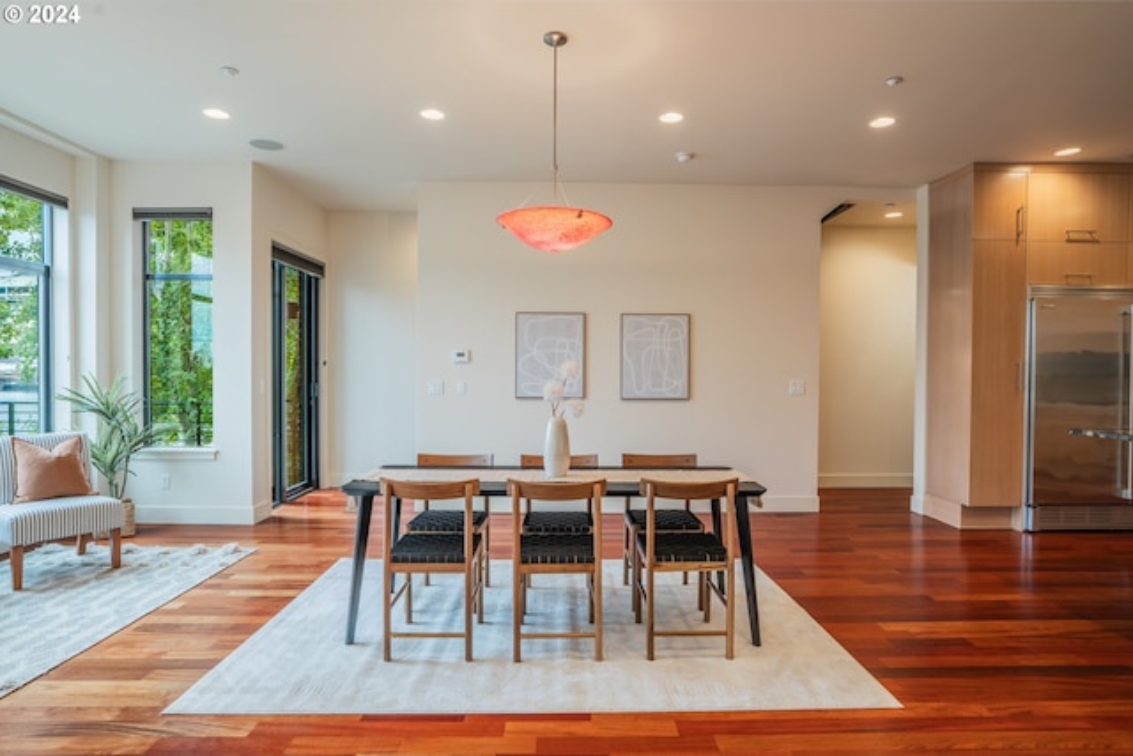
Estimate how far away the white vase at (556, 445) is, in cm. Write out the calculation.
Edge pixels: (556, 415), (557, 477)
Actual size ~ 30.7 cm
Size in pixels = sqrt((557 - 556)**2 + (477 - 415)**2) = 62 px
Focal length ~ 600 px
Depth = focal length * actual size / size in pixels = 600 * 30.7 / 62 = 297.1 cm
